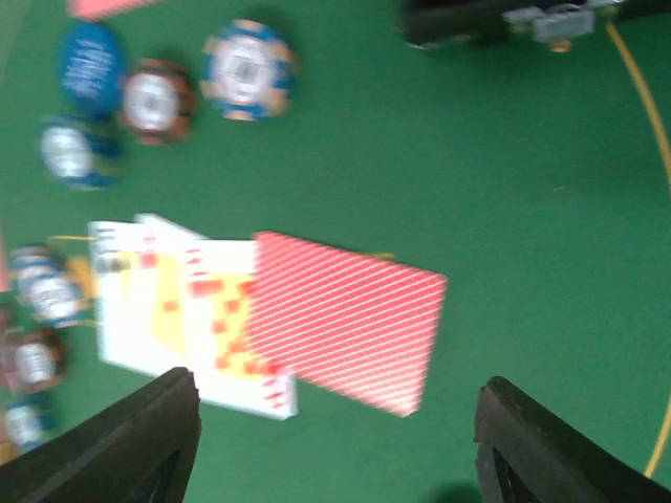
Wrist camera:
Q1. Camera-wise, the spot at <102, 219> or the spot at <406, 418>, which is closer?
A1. spot at <406, 418>

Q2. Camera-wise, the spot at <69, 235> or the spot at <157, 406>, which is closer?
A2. spot at <157, 406>

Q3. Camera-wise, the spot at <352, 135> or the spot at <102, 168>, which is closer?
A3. spot at <352, 135>

